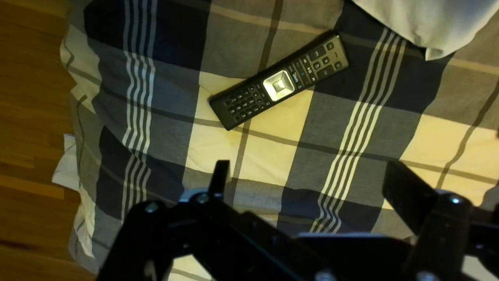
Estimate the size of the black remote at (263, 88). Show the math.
Physical span ~ 18.5 cm
Endpoints: (216, 114), (342, 46)
Apparent span = sqrt((342 - 216)**2 + (114 - 46)**2) = 143 px
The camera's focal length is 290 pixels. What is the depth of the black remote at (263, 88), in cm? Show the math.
Depth = focal length * physical span / apparent span = 290 * 18.5 / 143 = 37.5 cm
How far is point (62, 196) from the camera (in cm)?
125.4
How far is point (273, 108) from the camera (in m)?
0.400
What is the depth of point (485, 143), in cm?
42.0
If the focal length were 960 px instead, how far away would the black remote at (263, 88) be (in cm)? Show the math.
Depth = focal length * physical span / apparent span = 960 * 18.5 / 143 = 124.2 cm
